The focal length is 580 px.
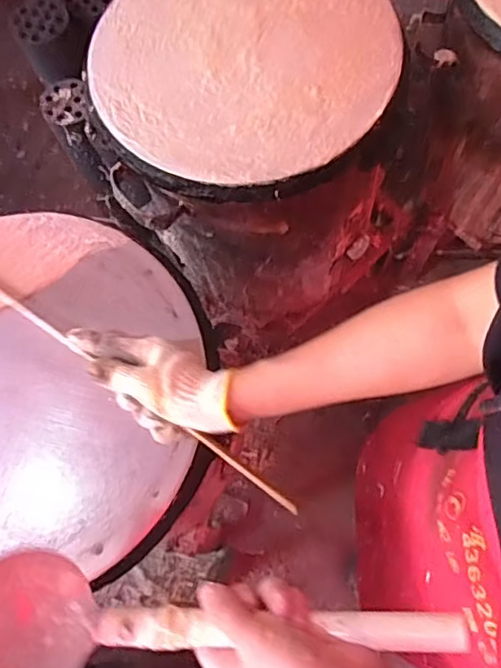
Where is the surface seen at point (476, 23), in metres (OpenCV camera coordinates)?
(0.293, -0.403, 0.705)

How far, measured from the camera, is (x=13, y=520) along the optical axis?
1.873ft

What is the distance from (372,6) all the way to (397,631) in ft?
2.192

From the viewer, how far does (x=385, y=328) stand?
1.446 ft

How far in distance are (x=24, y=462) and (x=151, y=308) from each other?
18.7cm

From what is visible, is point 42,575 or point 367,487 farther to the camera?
point 367,487

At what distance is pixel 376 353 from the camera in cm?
45.0

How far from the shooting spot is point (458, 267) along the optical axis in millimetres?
1511

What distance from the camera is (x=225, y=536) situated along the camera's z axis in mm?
1333

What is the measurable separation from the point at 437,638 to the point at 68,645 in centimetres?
24.9

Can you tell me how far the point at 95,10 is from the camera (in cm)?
100.5

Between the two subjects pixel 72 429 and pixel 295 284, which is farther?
pixel 295 284

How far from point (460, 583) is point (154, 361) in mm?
305

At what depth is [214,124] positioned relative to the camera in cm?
64.6

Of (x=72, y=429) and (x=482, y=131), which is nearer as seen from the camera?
(x=72, y=429)

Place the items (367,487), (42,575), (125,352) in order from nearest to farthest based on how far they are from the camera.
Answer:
1. (42,575)
2. (125,352)
3. (367,487)

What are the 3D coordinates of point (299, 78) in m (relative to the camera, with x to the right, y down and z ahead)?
(0.058, -0.301, 0.654)

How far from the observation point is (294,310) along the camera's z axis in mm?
1140

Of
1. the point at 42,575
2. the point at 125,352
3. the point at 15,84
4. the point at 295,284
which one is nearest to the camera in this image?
the point at 42,575

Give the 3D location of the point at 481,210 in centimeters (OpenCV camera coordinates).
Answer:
(43.4, -23.3, 105.5)

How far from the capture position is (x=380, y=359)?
450mm

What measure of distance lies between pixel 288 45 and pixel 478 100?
326mm

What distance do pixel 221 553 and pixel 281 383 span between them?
1010mm
